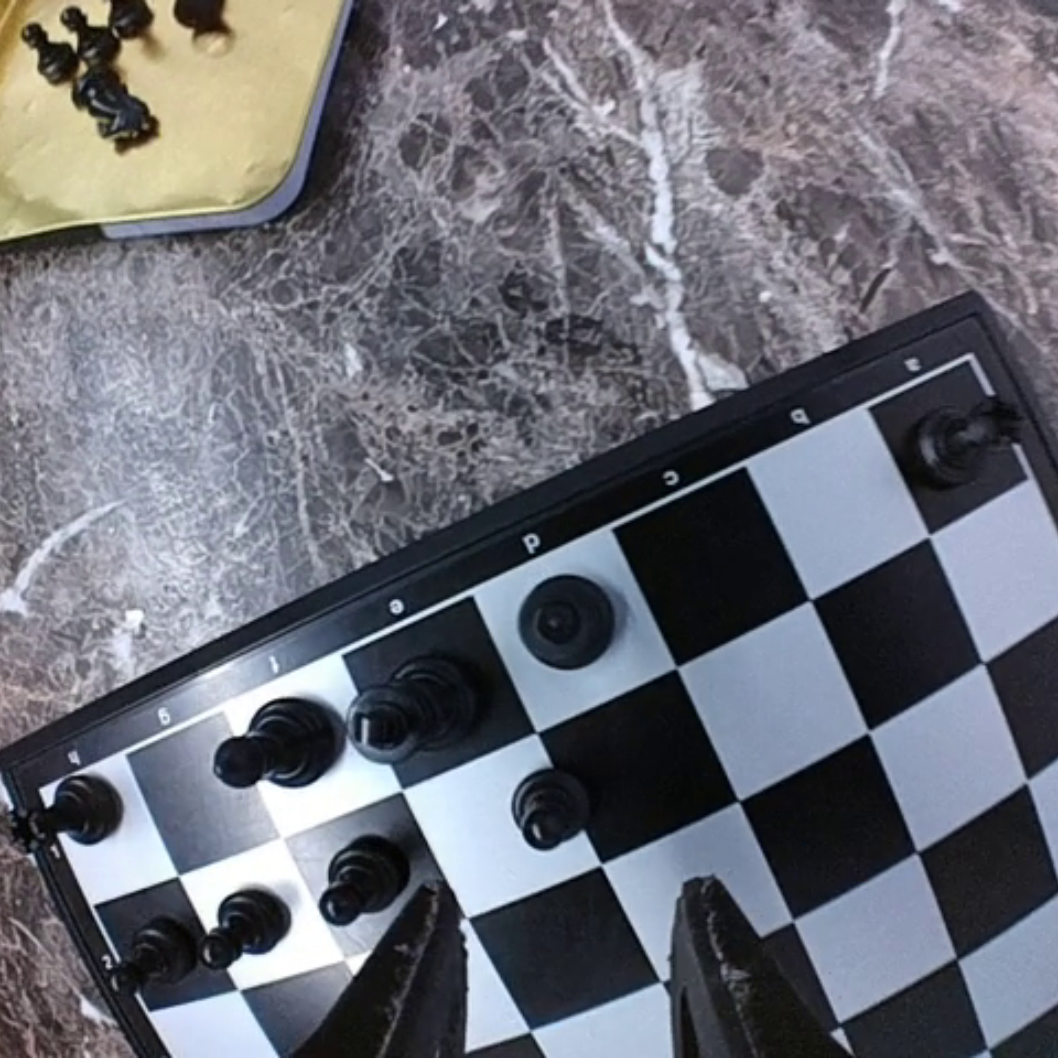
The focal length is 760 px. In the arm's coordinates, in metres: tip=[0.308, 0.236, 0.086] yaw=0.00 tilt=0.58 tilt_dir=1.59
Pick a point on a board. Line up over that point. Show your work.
Board: at (862, 706)
Spot straight below the gripper: (573, 830)
Gap right in the image: about 0.062 m
Gap up in the image: about 0.021 m
Image right, in the arm's axes = (cos(yaw), sin(yaw)) = (cos(0.00), sin(0.00)) = (1.000, 0.000)
Image up, in the arm's axes = (-sin(yaw), cos(yaw)) = (0.000, 1.000)
Move = gap right * image right + gap up * image up = 0.062 * (1.000, 0.000) + 0.021 * (0.000, 1.000) = (0.062, 0.021) m
Goal = tip + move = (0.308, 0.236) + (0.062, 0.021) = (0.370, 0.257) m
Distance to move = sqrt(0.062^2 + 0.021^2) = 0.065 m
Lined up to begin with (within 0.02 m)? 0.065 >= 0.02, so no
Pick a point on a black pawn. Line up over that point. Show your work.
Black pawn: at (369, 871)
Spot straight below the gripper: (573, 830)
Gap right in the image: about -0.042 m
Gap up in the image: about -0.011 m
Image right, in the arm's axes = (cos(yaw), sin(yaw)) = (cos(0.00), sin(0.00)) = (1.000, 0.000)
Image up, in the arm's axes = (-sin(yaw), cos(yaw)) = (0.000, 1.000)
Move = gap right * image right + gap up * image up = -0.042 * (1.000, 0.000) + (-0.011) * (0.000, 1.000) = (-0.042, -0.011) m
Goal = tip + move = (0.308, 0.236) + (-0.042, -0.011) = (0.266, 0.225) m
Distance to move = sqrt((-0.042)^2 + (-0.011)^2) = 0.043 m
Lined up to begin with (within 0.02 m)? 0.043 >= 0.02, so no
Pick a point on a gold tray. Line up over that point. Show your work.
Gold tray: at (9, 164)
Spot straight below the gripper: (573, 830)
Gap right in the image: about -0.195 m
Gap up in the image: about 0.193 m
Image right, in the arm's axes = (cos(yaw), sin(yaw)) = (cos(0.00), sin(0.00)) = (1.000, 0.000)
Image up, in the arm's axes = (-sin(yaw), cos(yaw)) = (0.000, 1.000)
Move = gap right * image right + gap up * image up = -0.195 * (1.000, 0.000) + 0.193 * (0.000, 1.000) = (-0.195, 0.193) m
Goal = tip + move = (0.308, 0.236) + (-0.195, 0.193) = (0.113, 0.429) m
Distance to move = sqrt((-0.195)^2 + 0.193^2) = 0.274 m
Lined up to begin with (within 0.02 m)? 0.274 >= 0.02, so no
